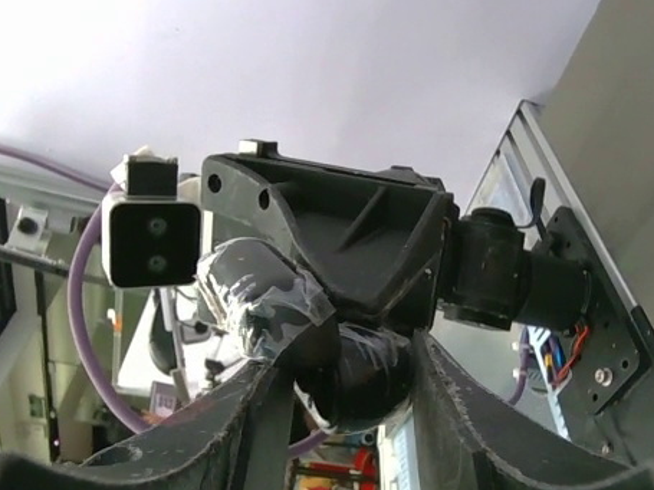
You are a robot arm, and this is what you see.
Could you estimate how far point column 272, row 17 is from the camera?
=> approx. 24.9 inches
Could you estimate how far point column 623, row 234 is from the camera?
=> approx. 17.3 inches
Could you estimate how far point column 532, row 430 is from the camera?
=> approx. 3.2 inches
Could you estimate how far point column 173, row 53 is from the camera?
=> approx. 26.1 inches
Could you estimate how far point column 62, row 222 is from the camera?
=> approx. 31.5 inches
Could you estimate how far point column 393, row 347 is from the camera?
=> approx. 5.4 inches
